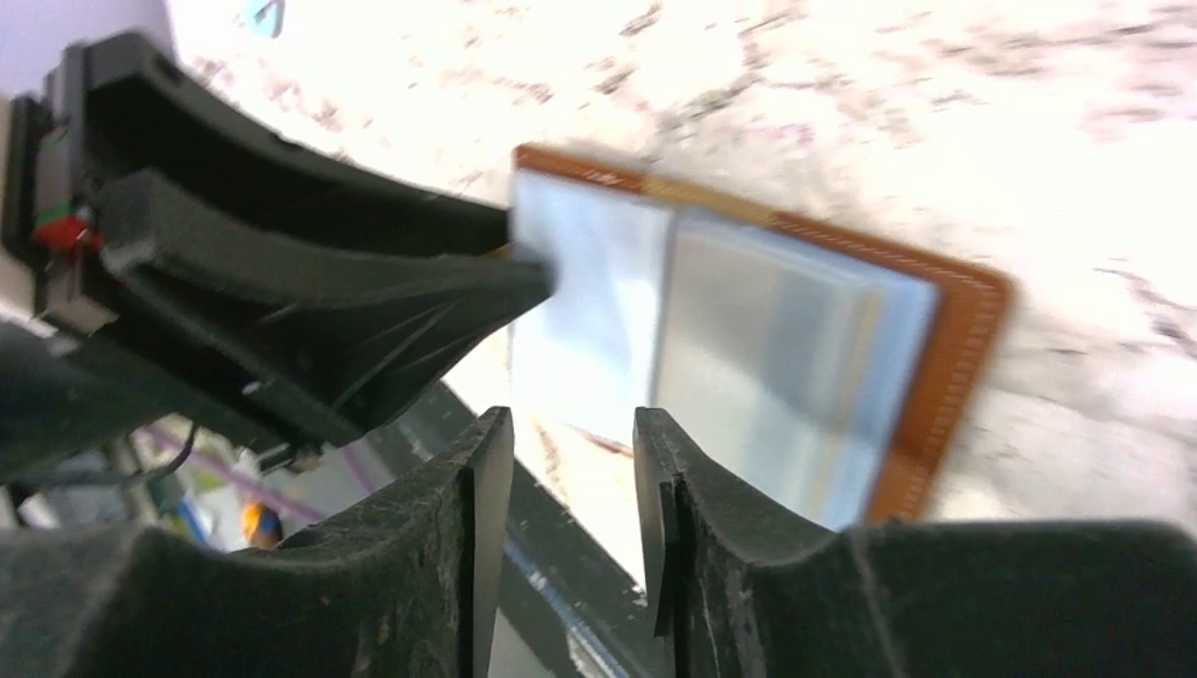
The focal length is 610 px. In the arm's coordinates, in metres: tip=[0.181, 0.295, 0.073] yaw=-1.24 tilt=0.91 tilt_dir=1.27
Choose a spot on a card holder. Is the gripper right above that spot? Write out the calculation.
Card holder: at (974, 290)
Spot straight below the gripper: (704, 358)
Gap right in the image: about 0.065 m
Gap up in the image: about 0.034 m
Image right, in the arm's axes = (cos(yaw), sin(yaw)) = (cos(-1.24), sin(-1.24)) = (0.325, -0.946)
Image up, in the arm's axes = (-sin(yaw), cos(yaw)) = (0.946, 0.325)
Move = gap right * image right + gap up * image up = 0.065 * (0.325, -0.946) + 0.034 * (0.946, 0.325) = (0.053, -0.050) m
Goal = tip + move = (0.181, 0.295) + (0.053, -0.050) = (0.234, 0.245) m
Distance to move = sqrt(0.053^2 + (-0.050)^2) = 0.073 m
Lined up (within 0.02 m)? 0.073 >= 0.02, so no
